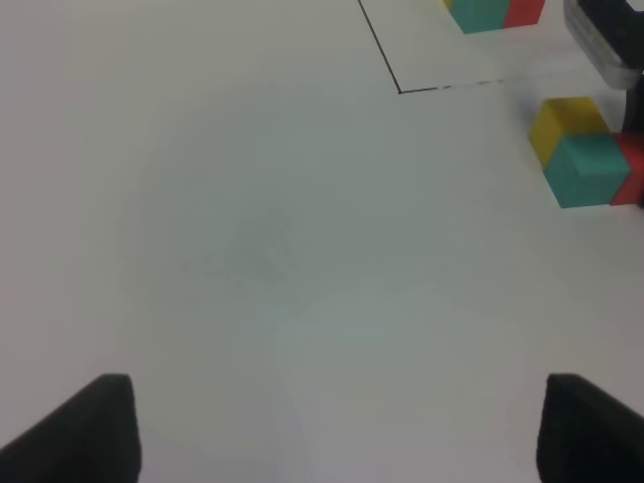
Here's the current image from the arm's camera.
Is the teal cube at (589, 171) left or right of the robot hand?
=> right
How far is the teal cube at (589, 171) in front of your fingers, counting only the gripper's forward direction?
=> 324mm
